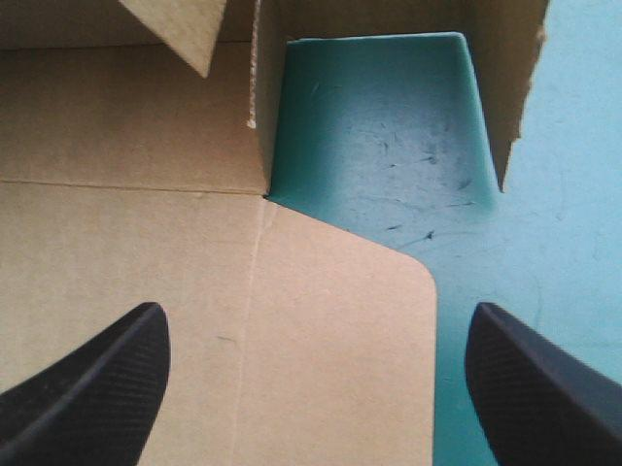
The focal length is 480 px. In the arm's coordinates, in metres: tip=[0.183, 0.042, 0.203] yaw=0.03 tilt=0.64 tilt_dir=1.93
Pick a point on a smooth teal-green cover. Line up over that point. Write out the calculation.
Smooth teal-green cover: at (383, 157)
Spot straight below the gripper: (369, 333)
Error right in the picture ≈ 0.009 m
Error up in the picture ≈ 0.094 m
Picture right, in the arm's axes = (cos(yaw), sin(yaw)) = (cos(0.03), sin(0.03)) = (1.000, 0.030)
Picture up, in the arm's axes = (-sin(yaw), cos(yaw)) = (-0.030, 1.000)
Move = error right × picture right + error up × picture up = 0.009 × (1.000, 0.030) + 0.094 × (-0.030, 1.000) = (0.006, 0.094) m
New position = tip + move = (0.183, 0.042) + (0.006, 0.094) = (0.189, 0.136) m
Length of the move = √(0.006² + 0.094²) = 0.094 m
Already lined up (within 0.02 m)? 0.094 ≥ 0.02, so no
